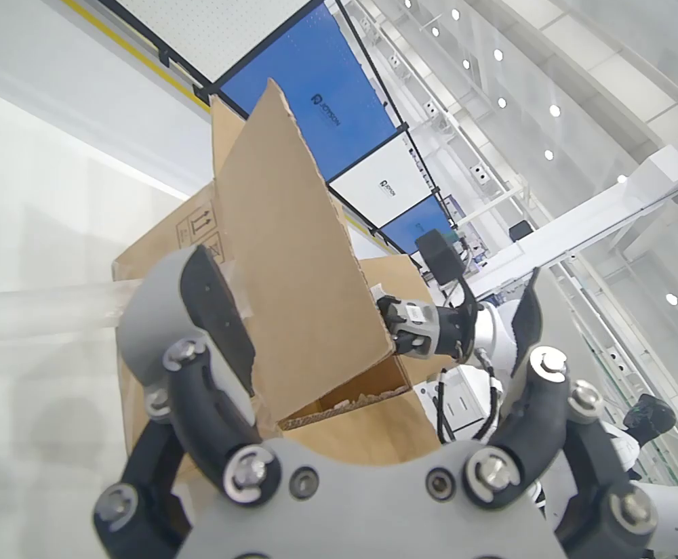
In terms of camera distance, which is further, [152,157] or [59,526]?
[152,157]

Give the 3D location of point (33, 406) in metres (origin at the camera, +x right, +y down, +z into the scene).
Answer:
(-0.233, 0.097, 0.260)

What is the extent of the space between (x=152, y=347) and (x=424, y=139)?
739.2cm

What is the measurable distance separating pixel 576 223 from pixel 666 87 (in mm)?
2198

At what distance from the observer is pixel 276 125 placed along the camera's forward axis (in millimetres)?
246

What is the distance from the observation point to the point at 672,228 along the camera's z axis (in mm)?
4211

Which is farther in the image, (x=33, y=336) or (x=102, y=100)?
(x=102, y=100)

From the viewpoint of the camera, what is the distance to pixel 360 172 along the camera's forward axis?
332.1 cm

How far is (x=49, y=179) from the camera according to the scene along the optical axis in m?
0.354

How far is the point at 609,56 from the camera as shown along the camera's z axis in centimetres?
394.3

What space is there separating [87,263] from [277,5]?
2.265m

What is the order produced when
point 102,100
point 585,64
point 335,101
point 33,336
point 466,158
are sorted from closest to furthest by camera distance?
point 33,336, point 102,100, point 335,101, point 585,64, point 466,158

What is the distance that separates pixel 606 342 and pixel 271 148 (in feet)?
25.911

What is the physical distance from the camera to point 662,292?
4.997 meters

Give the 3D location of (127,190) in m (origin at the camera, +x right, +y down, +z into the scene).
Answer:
(-0.280, -0.118, 0.438)

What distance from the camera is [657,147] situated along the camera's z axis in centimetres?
380.7

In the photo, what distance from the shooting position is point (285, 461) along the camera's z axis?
65mm

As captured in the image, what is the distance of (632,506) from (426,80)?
8.030 m

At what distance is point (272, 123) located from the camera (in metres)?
0.250

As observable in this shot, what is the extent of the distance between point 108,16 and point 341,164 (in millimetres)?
1991

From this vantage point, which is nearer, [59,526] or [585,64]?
[59,526]

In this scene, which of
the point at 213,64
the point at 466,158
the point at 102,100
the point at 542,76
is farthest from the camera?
the point at 466,158

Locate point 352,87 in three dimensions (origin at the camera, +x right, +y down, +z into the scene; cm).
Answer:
(9.9, -154.2, 247.8)
